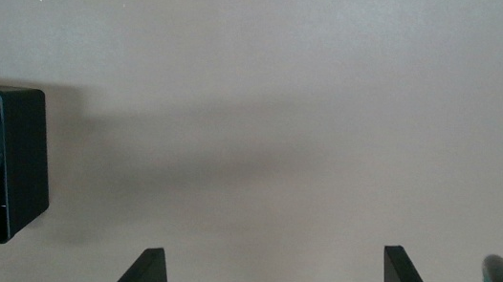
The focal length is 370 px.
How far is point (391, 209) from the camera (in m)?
0.650
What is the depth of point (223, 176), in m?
0.652
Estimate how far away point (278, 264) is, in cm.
67.8
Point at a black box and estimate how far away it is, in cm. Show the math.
Pixel: (20, 178)
Edge pixels: (20, 88), (20, 229)
Size in pixels = 229 - 88 = 141 px
Actual size ≈ 23.1 cm
Distance from the camera = focal length × actual size / size in pixels = 370 × 23.1 / 141 = 60.6 cm
